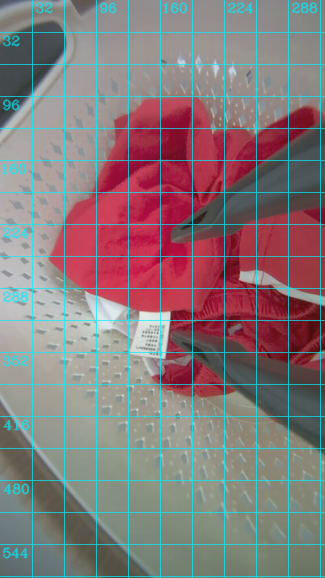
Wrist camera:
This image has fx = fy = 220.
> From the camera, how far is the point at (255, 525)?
10.8 cm
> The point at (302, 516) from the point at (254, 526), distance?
3.0 cm
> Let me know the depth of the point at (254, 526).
10.7 cm
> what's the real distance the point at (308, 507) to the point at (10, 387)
17.8 cm
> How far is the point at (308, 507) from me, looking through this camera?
11.9 cm
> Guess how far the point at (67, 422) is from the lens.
10.9 cm
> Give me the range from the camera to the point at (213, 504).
11.3 cm
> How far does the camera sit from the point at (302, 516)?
11.3 cm
